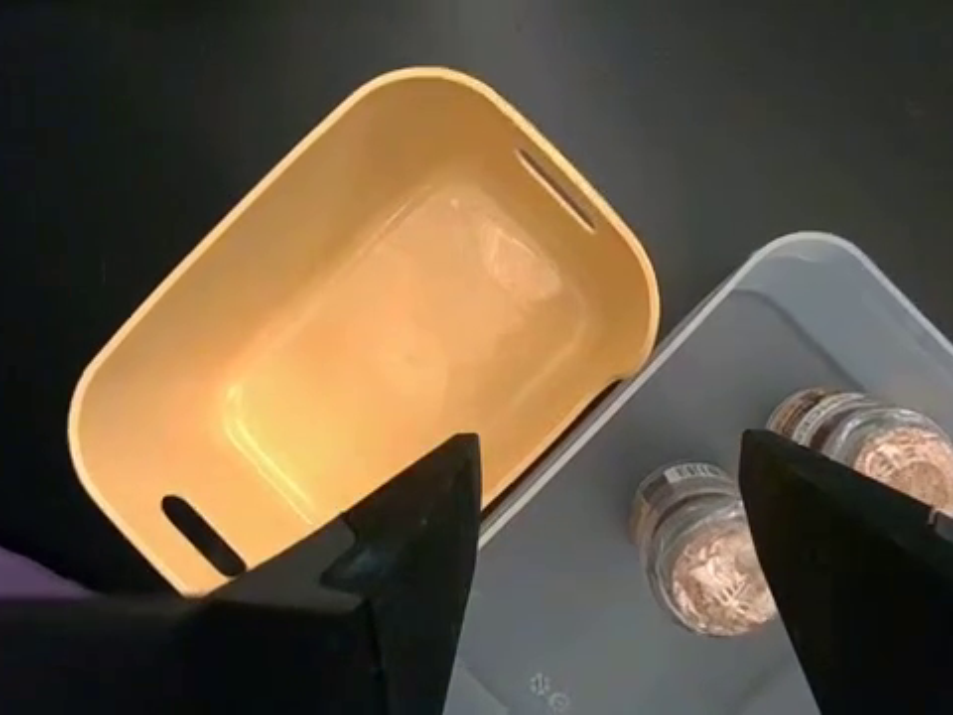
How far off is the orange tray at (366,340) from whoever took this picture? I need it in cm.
Roughly 23.3cm.
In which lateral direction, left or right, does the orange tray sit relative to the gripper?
My answer: left.
